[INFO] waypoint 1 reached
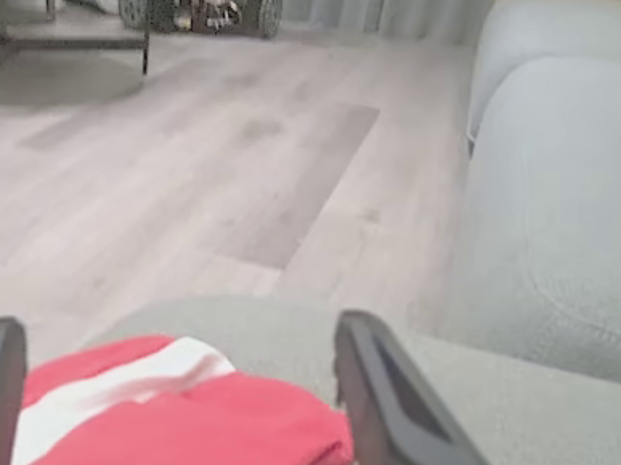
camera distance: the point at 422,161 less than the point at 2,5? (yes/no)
yes
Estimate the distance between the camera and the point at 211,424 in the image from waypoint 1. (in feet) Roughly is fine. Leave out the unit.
1
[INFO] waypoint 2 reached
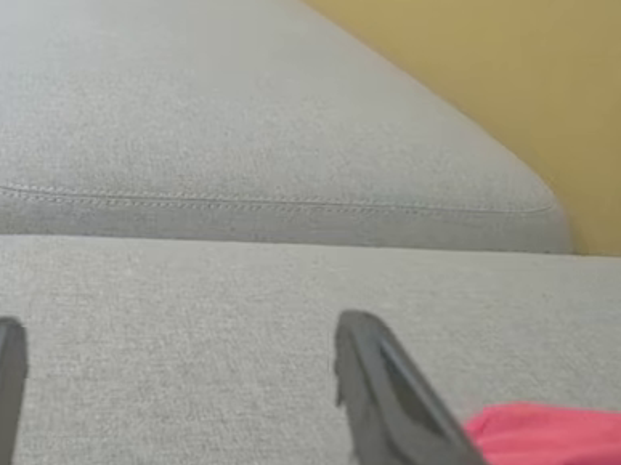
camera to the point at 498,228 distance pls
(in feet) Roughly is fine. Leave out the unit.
2
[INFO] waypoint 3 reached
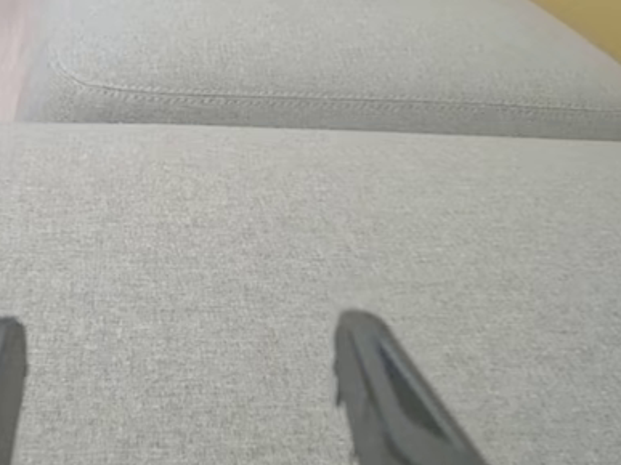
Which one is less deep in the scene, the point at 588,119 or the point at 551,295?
point at 551,295
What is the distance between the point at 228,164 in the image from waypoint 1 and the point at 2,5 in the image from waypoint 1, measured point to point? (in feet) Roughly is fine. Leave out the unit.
6
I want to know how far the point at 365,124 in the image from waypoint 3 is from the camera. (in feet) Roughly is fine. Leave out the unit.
2
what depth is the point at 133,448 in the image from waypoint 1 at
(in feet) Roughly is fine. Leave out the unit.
1
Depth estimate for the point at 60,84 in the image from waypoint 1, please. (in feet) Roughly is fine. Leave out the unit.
7
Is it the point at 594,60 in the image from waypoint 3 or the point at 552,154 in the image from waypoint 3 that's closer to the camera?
point at 552,154 in the image from waypoint 3
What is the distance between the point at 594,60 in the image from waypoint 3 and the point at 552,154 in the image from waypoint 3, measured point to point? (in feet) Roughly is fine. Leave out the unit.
1
